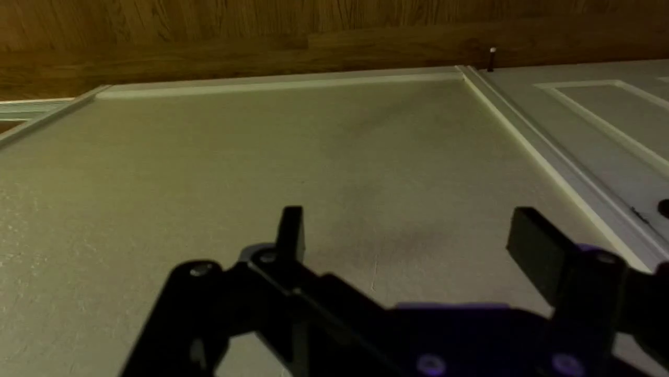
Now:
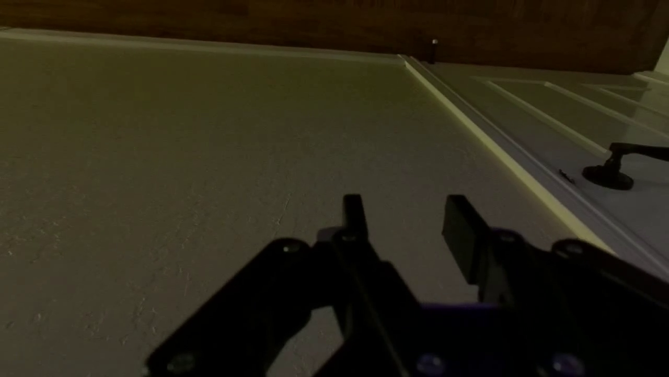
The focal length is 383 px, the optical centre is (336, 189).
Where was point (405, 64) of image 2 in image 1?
[463, 78]
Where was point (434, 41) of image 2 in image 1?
[492, 49]
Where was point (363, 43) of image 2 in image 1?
[419, 59]
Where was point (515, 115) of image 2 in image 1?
[582, 135]
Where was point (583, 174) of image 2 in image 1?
[658, 210]
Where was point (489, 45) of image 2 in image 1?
[552, 44]
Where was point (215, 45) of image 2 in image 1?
[281, 81]
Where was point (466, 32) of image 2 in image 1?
[525, 35]
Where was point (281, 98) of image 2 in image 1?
[351, 139]
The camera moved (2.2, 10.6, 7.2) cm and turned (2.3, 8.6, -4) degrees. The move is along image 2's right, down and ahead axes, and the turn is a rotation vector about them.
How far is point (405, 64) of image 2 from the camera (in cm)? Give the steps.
Same point in image 1: (463, 78)
Lens distortion: small
With the camera's turn undone = (463, 78) rotated by (-2.3, -8.6, 4) degrees = (407, 105)
Parallax in y = 105 − 64 = 41 px
Pixels from centre = 105 − 189 = -84 px
Depth = (focal length × move down − pixels from centre × move ahead) ÷ parallax = (383 × 10.6 − (-84) × 7.2) ÷ 41 = (4059.8 − (-604.8)) ÷ 41 = 4664.6 ÷ 41 = 113.8 cm
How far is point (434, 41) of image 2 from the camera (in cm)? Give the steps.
Same point in image 1: (492, 49)
Lens distortion: small
With the camera's turn undone = (492, 49) rotated by (-2.3, -8.6, 4) degrees = (435, 81)
Parallax in y = 81 − 41 = 40 px
Pixels from centre = 81 − 189 = -108 px
Depth = (focal length × move down − pixels from centre × move ahead) ÷ parallax = (383 × 10.6 − (-108) × 7.2) ÷ 40 = (4059.8 − (-777.6)) ÷ 40 = 4837.4 ÷ 40 = 120.9 cm
